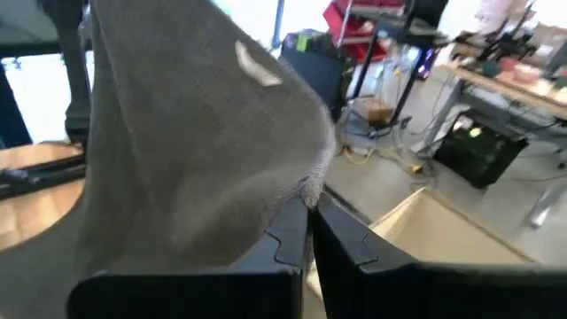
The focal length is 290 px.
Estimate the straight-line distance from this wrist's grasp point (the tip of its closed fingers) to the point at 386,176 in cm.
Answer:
234.3

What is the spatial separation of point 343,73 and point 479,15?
263.6 cm

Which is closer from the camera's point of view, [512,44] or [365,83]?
[512,44]

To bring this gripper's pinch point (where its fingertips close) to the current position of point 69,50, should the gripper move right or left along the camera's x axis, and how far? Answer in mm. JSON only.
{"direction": "left", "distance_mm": 455}

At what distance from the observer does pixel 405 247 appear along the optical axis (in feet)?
1.886

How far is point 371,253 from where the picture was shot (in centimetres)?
6.3

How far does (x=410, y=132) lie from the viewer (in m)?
2.933

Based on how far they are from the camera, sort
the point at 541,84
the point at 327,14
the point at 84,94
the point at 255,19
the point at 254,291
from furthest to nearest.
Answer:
the point at 255,19, the point at 327,14, the point at 541,84, the point at 84,94, the point at 254,291

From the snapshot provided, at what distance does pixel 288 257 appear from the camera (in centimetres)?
6.1

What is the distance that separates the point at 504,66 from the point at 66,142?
2663 millimetres

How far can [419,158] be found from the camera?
2.569 meters

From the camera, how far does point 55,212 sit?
0.603 meters

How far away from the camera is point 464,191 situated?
233.8 centimetres

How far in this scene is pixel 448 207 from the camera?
0.475 meters

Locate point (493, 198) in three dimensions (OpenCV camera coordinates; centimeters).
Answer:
(171.8, 31.9, 232.5)

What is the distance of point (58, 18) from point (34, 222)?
0.413 metres

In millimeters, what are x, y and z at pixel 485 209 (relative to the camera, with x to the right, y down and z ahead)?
(1564, 384, 2200)

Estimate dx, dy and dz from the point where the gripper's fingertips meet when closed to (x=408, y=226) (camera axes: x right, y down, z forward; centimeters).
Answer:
(23.1, 11.0, 44.3)

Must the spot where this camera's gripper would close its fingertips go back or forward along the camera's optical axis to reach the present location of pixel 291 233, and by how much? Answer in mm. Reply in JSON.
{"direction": "back", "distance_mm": 36}

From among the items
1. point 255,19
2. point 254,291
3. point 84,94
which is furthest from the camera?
point 255,19

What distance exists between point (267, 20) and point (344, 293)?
12.996 feet

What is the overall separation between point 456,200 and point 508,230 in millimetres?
375

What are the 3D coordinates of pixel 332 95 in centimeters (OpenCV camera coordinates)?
(37.8, -50.0, 222.0)

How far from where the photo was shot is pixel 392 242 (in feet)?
1.876

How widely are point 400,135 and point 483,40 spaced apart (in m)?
1.021

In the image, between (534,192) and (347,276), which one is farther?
(534,192)
